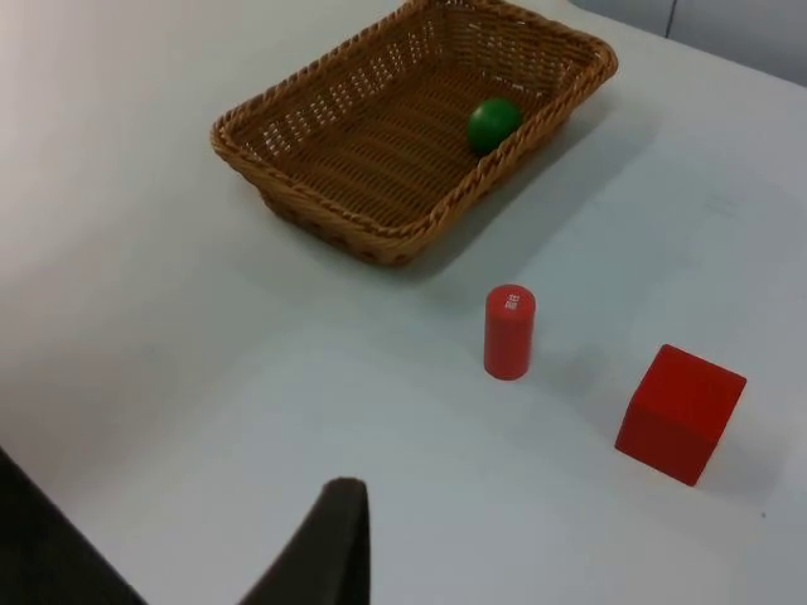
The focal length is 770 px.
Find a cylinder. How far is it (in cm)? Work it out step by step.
Pixel: (511, 330)
Edge pixels: (485, 330), (533, 333)
Apparent size = sqrt((533 - 485)^2 + (333 - 330)^2) = 48 px
Real size ≈ 2.8 cm
Depth = focal length * real size / apparent size = 770 * 2.8 / 48 = 44.9 cm
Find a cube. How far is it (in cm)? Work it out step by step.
Pixel: (680, 414)
Edge pixels: (652, 466), (705, 360)
Apparent size = sqrt((705 - 652)^2 + (466 - 360)^2) = 119 px
Real size ≈ 6.6 cm
Depth = focal length * real size / apparent size = 770 * 6.6 / 119 = 42.7 cm
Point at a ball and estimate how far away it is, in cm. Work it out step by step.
Pixel: (494, 124)
Edge pixels: (469, 144), (512, 103)
Apparent size = sqrt((512 - 469)^2 + (144 - 103)^2) = 59 px
Real size ≈ 4.4 cm
Depth = focal length * real size / apparent size = 770 * 4.4 / 59 = 57.4 cm
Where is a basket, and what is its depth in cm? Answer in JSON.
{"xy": [328, 221], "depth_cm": 49.6}
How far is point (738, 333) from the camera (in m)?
0.50
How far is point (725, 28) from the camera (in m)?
0.75
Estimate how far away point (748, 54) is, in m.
0.75
